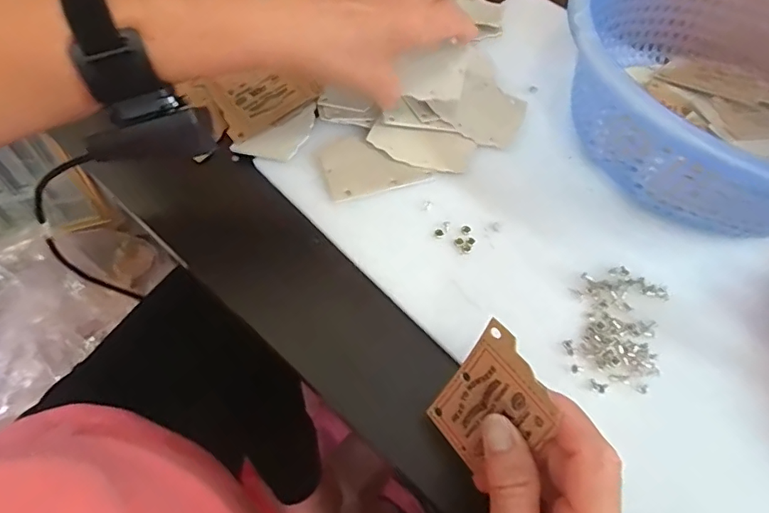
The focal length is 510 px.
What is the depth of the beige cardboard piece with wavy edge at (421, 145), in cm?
41.6
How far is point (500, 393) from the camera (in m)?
0.27
